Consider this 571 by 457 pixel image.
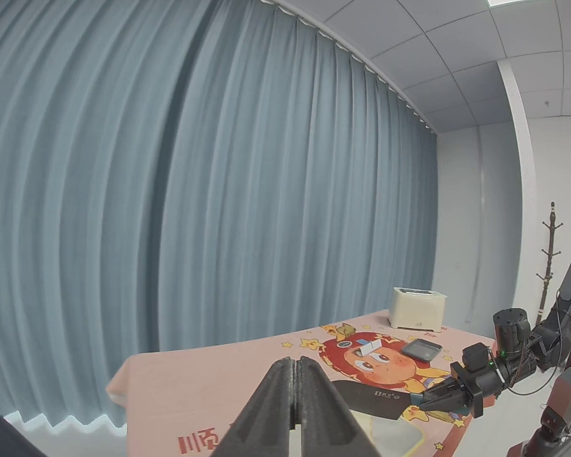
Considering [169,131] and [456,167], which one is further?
[456,167]

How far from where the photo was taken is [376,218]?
1.83 metres

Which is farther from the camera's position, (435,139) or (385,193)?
(435,139)

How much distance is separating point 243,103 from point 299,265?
1.02 m

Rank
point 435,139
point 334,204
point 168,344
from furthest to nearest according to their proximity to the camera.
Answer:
point 435,139 > point 334,204 > point 168,344

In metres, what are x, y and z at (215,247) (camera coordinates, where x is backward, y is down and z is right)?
(-1.099, 0.094, -0.361)

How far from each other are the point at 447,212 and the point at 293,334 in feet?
9.57

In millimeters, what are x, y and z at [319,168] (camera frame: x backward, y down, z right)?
(-1472, -412, 231)

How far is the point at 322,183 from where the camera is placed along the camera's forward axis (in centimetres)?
148.4

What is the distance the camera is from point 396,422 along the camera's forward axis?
0.953 feet

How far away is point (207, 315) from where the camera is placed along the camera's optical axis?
1.05 m

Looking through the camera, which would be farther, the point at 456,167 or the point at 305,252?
the point at 456,167

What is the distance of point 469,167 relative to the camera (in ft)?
7.67

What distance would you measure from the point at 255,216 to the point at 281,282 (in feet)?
1.41

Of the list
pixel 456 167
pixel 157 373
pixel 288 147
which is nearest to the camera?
pixel 157 373

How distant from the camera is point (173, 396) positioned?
1.081 ft

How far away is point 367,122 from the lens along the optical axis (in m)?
1.78

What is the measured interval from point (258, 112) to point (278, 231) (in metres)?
0.71

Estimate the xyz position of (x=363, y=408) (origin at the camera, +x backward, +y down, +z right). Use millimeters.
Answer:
(-264, 283, 125)

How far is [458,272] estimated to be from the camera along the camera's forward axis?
7.642ft

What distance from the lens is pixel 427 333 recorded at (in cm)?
74.3

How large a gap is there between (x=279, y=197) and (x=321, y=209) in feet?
1.15

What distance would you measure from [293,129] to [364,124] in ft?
2.61
